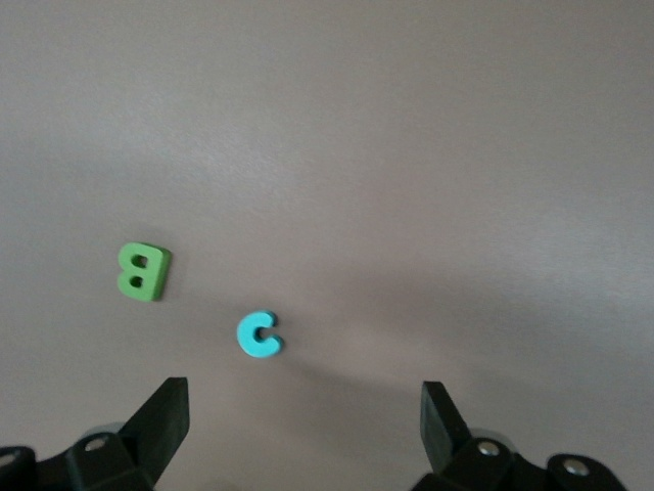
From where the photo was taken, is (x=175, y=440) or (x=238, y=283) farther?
(x=238, y=283)

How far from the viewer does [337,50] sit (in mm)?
214

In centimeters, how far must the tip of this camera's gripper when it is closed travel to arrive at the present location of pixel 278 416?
7.5

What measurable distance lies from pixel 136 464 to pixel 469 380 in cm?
17.2

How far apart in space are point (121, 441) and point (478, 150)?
204 millimetres

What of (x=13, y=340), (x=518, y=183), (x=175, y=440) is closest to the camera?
(x=175, y=440)

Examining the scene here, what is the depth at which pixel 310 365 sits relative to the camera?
0.226 m

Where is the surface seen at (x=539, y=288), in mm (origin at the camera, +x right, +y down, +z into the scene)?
(114, 21, 216)

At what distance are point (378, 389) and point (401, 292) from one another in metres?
0.057

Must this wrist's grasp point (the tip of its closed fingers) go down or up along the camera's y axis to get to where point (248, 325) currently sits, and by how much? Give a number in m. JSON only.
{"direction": "up", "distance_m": 0.020}

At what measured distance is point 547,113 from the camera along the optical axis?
0.689 ft

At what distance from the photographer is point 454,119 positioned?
8.38 inches

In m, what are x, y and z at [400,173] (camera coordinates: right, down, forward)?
(0.038, -0.042, 0.216)

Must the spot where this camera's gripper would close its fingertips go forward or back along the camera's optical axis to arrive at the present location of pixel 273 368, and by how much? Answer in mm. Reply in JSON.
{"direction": "forward", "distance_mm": 63}

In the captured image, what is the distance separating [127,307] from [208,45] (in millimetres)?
156

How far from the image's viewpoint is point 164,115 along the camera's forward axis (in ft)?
0.727

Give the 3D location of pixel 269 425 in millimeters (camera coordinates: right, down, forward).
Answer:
(-35, 102, 229)

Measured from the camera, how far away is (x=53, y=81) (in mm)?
224

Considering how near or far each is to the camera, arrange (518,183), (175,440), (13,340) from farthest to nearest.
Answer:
1. (13,340)
2. (518,183)
3. (175,440)

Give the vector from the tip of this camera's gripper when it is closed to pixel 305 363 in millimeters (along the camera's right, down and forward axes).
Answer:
(-4, 2, 61)

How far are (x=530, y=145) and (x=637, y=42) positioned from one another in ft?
0.243

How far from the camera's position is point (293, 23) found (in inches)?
8.45

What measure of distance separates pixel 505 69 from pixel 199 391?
24.8 cm

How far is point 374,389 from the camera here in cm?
22.4

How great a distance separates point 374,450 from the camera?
226 mm

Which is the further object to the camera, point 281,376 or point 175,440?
point 281,376
